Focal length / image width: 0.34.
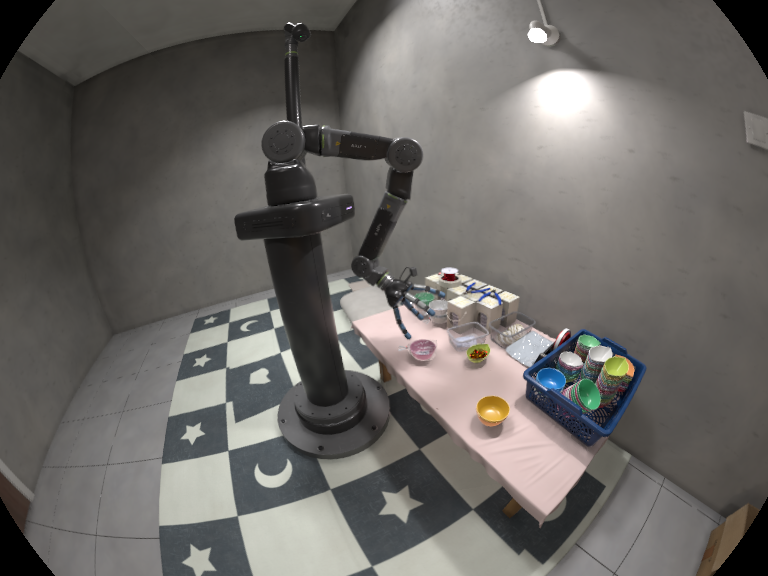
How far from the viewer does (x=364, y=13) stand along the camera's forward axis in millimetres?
1240

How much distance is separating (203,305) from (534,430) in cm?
261.7

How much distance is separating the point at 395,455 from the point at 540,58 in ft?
4.934

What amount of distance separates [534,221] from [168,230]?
2.612 metres

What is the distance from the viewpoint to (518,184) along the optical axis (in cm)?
86.2

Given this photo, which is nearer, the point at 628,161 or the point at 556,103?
the point at 628,161

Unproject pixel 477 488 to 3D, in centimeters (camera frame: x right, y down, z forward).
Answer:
(30.2, 64.7, 64.0)

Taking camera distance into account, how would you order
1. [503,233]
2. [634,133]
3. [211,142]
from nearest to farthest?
[634,133], [503,233], [211,142]

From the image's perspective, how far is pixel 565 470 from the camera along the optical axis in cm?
38.7

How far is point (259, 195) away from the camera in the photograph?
2.056 m

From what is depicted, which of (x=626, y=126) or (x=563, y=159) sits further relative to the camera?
(x=563, y=159)

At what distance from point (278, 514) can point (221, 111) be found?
8.848 ft

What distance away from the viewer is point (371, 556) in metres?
0.461

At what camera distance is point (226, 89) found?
1.545 m

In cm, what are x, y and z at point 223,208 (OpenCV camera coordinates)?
(-140.0, -69.3, 193.3)

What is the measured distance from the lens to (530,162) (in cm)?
78.1

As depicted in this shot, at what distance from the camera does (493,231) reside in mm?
1047

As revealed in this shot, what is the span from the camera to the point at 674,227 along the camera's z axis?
38.8cm

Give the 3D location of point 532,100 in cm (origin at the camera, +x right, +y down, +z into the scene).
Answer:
(52.8, -66.7, 66.5)

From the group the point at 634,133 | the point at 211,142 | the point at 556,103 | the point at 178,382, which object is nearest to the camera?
the point at 634,133

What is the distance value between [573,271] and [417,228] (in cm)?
97.1

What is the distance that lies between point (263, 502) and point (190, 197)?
2.265 metres

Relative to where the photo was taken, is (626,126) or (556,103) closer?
(626,126)
